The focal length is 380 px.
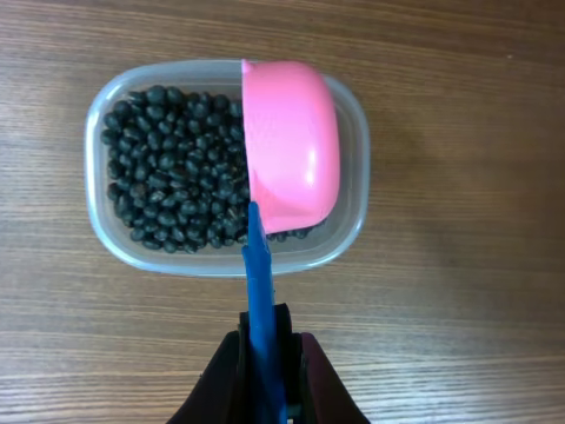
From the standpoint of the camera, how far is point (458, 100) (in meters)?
0.308

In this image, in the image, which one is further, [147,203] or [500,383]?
[500,383]

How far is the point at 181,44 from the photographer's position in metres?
0.273

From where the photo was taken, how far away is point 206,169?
23.1 cm

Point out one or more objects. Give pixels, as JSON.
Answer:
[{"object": "clear tub", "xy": [94, 190]}]

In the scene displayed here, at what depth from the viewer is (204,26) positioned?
274 millimetres

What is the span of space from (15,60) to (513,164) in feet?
1.276

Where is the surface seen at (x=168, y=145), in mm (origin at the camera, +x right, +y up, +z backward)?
(-65, 38, -217)

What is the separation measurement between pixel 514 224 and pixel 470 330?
9.8 cm

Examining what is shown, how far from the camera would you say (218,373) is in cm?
7.0

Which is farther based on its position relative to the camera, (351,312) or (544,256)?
(544,256)

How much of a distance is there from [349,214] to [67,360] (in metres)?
0.239

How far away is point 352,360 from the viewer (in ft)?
1.047

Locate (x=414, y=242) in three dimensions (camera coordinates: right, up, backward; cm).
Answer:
(10.8, -2.5, -31.5)

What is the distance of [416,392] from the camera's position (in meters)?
0.331

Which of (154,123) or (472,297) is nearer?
(154,123)

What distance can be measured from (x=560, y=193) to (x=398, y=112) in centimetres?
16.3

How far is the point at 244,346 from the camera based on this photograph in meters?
0.083
